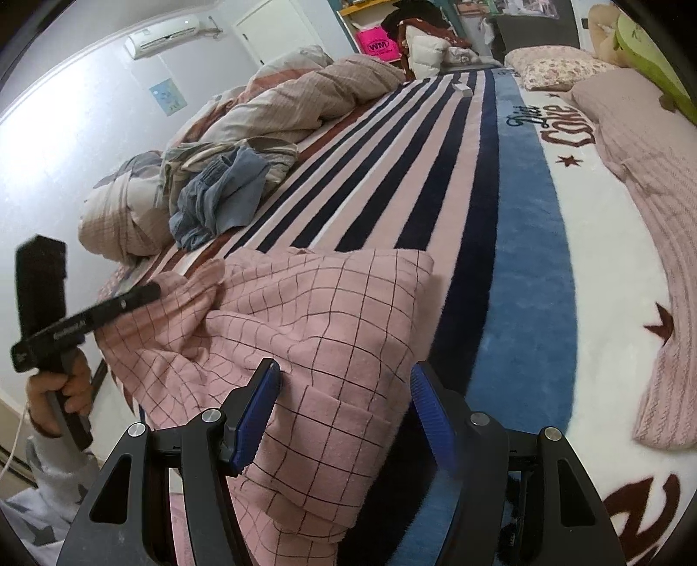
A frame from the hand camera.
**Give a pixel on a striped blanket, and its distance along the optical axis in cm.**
(436, 153), 34.5 cm

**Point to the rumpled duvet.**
(314, 100)

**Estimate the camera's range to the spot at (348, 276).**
16.1 cm

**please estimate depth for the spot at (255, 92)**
63.6 cm

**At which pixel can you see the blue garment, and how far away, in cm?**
(222, 196), 41.5 cm

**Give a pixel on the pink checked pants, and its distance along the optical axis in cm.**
(331, 322), 14.2 cm

